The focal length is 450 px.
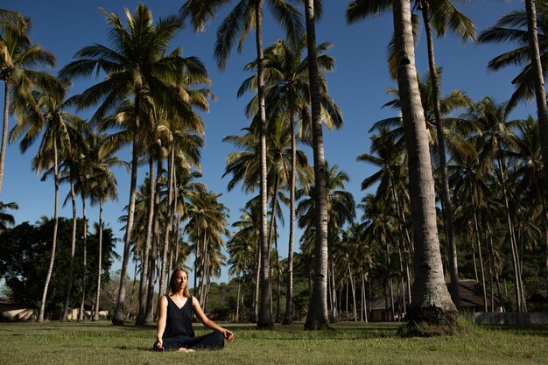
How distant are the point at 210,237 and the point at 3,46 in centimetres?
3559

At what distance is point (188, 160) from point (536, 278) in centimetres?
4646

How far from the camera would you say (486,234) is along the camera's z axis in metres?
39.8

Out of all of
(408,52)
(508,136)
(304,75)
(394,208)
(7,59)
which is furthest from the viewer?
(394,208)

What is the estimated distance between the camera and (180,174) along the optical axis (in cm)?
3594

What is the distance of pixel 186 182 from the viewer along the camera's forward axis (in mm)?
37719

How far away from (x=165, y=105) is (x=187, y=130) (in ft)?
26.5

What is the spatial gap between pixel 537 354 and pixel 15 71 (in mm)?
21442

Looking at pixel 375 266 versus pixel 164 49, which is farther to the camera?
pixel 375 266

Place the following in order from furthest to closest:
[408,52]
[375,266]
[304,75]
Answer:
[375,266], [304,75], [408,52]

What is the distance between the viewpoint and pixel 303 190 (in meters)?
36.6

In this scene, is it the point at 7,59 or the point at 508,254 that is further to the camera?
the point at 508,254

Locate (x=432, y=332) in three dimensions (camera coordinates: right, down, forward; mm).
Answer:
(2857, 2707, 8117)

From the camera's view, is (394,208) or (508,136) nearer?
(508,136)

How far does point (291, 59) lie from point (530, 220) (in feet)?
115

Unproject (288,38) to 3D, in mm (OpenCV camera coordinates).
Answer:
(656, -6557, 20375)

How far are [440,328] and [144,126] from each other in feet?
61.8

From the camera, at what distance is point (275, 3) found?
65.4 ft

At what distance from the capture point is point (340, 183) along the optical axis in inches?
1448

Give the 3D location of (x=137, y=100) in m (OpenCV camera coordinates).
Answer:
(-6.52, -3.94, 21.48)

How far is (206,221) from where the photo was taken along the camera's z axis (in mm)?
44000

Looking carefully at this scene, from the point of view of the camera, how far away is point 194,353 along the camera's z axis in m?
5.74

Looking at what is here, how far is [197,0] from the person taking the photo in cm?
1939
